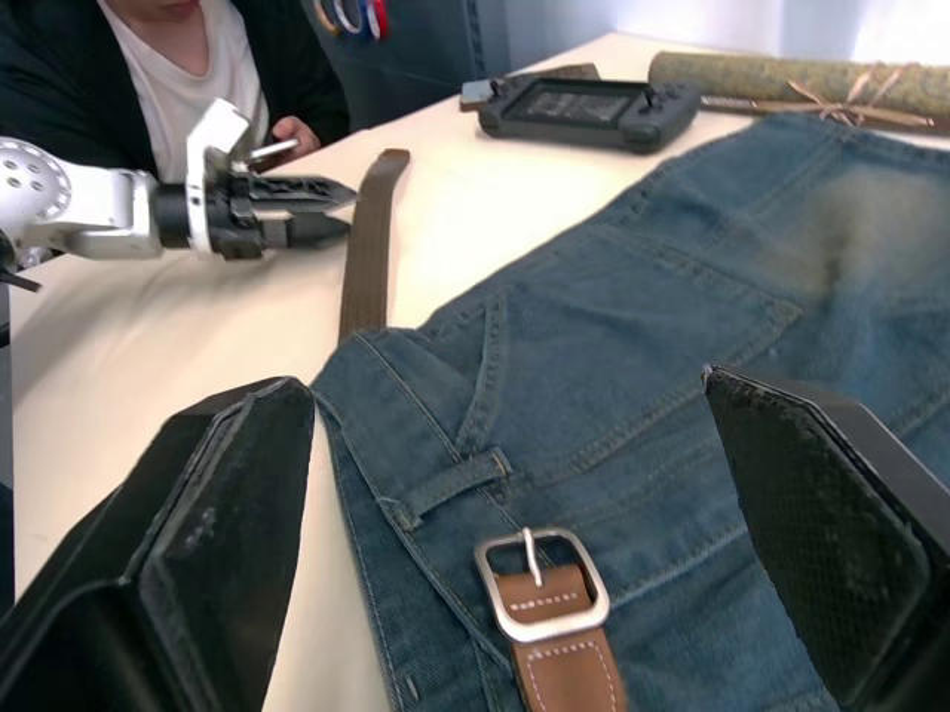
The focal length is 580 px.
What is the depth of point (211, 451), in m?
0.067
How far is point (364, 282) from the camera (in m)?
0.414
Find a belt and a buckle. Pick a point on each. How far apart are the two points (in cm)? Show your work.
Belt: pixel (549, 616), depth ≈ 19.9 cm
Buckle: pixel (588, 619), depth ≈ 19.7 cm
Difference across the image ≈ 1.3 cm
Depth difference = 19.9 - 19.7 = 0.2 cm
Distance = sqrt(difference across the image^2 + depth difference^2) = sqrt(1.3^2 + 0.2^2) = 1.3 cm
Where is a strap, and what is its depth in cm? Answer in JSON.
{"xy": [367, 252], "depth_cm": 44.4}
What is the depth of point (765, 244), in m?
0.362
